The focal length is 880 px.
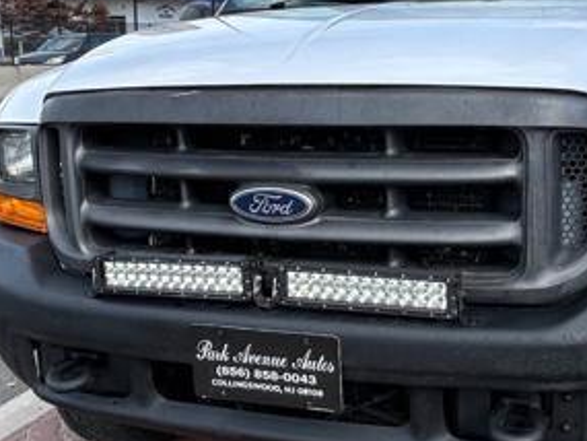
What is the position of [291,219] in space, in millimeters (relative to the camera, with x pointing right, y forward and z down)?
(-3, 2022, -3)

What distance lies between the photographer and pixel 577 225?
185 cm

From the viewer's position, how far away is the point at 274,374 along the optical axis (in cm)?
202

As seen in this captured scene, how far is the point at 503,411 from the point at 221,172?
837 mm

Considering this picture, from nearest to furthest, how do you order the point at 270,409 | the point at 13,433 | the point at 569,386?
the point at 569,386, the point at 270,409, the point at 13,433

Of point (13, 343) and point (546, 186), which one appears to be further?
point (13, 343)

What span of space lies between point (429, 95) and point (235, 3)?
187 centimetres

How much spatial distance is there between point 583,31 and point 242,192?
0.91 meters

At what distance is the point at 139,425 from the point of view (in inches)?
90.7

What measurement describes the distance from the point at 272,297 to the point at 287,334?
0.35 feet

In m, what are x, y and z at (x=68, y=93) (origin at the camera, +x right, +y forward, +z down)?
(-0.57, 2.31, -0.32)

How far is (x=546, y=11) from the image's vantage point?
2414mm

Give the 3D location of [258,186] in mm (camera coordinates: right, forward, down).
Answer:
(-79, 2056, -79)

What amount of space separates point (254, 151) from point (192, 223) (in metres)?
0.23

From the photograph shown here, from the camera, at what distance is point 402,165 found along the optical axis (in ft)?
6.23

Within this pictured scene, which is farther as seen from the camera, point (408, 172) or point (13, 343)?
point (13, 343)

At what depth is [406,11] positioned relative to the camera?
8.37 ft

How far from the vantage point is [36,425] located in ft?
11.2

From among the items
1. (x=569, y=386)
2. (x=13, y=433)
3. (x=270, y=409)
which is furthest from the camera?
(x=13, y=433)

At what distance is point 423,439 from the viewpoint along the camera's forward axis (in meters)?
1.97

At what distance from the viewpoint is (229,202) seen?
2.13 meters

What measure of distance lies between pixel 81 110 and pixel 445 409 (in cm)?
115
